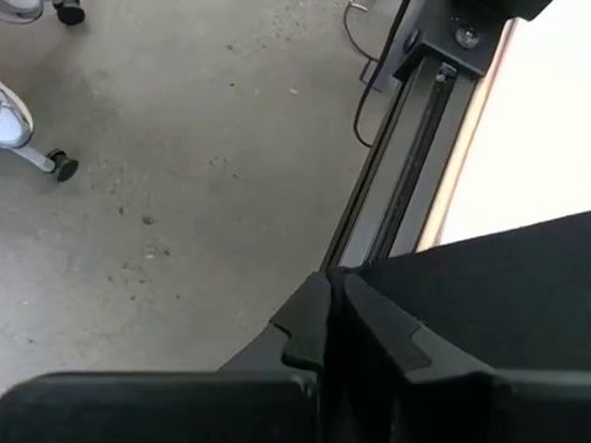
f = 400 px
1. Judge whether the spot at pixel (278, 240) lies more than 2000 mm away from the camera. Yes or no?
No
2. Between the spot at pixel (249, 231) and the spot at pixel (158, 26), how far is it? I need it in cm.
52.7 cm
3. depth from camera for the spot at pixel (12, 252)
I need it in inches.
30.5 in
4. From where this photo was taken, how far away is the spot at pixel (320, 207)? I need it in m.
0.894 m
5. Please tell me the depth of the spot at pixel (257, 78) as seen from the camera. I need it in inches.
36.8 in
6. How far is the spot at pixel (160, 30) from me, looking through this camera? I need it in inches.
36.0 in
